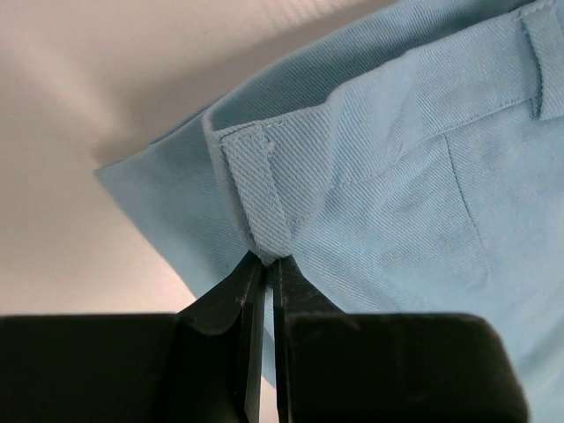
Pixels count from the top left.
Q: Tell me the distance from the camera to the trousers seen at [397, 185]. A rough figure will do. Answer in a sentence.
A: I'd estimate 19 cm.
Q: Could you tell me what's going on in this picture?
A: A dark two-fingered gripper is pinching the edge of a light blue fabric garment with stitched seams, which lies on a pale surface.
Q: Give the depth of the spot at pixel [243, 400] relative to the camera. A rough figure will do. Tell me briefly.
A: About 7 cm.
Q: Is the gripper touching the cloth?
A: Yes, its finger tips are pinching a fold of it.
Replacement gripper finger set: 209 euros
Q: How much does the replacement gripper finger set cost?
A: 209 euros
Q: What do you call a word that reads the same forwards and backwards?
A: It's called a palindrome.
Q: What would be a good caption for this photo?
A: A robot gripper takes hold of a pale blue garment.
